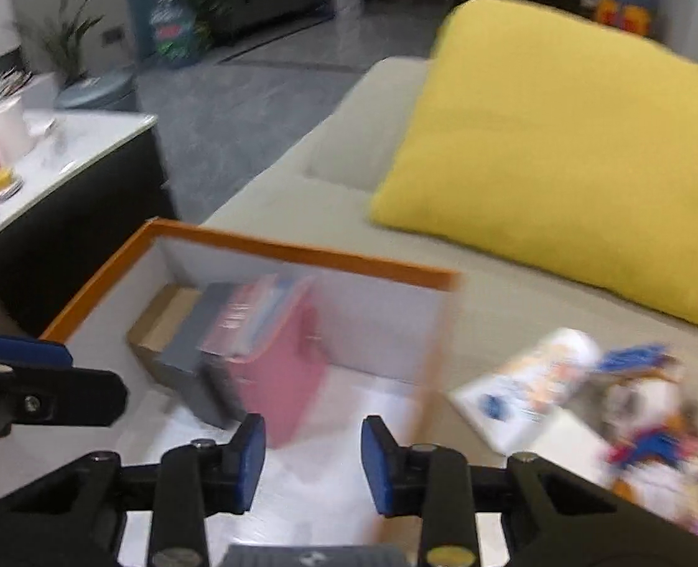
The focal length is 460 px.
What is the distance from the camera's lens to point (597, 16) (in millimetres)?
1802

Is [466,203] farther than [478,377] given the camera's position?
Yes

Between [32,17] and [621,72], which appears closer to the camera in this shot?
[621,72]

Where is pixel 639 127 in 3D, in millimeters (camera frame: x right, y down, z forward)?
(299, -163, 391)

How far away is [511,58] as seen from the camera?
460 mm

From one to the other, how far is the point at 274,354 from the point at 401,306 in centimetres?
8.0

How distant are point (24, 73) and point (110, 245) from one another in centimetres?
175.5

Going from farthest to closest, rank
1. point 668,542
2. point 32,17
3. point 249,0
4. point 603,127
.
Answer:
1. point 249,0
2. point 32,17
3. point 603,127
4. point 668,542

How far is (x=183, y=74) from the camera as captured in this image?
2.395 meters

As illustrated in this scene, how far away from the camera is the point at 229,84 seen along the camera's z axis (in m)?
2.164

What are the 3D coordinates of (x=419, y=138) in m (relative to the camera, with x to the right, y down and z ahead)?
(0.074, -0.151, 0.467)

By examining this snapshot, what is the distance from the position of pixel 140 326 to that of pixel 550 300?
352 mm

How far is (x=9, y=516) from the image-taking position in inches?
1.97

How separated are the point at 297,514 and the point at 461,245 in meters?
0.312

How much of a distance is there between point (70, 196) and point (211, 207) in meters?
0.598

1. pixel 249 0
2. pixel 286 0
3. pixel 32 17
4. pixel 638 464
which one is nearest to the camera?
pixel 638 464

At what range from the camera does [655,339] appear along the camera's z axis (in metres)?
0.368

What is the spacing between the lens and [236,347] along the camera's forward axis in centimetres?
24.1

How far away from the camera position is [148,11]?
232.0 cm

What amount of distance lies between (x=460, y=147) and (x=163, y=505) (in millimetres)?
437

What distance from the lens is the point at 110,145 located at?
0.739 meters

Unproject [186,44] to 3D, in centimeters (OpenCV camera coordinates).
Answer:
(-94.8, -147.0, 244.2)
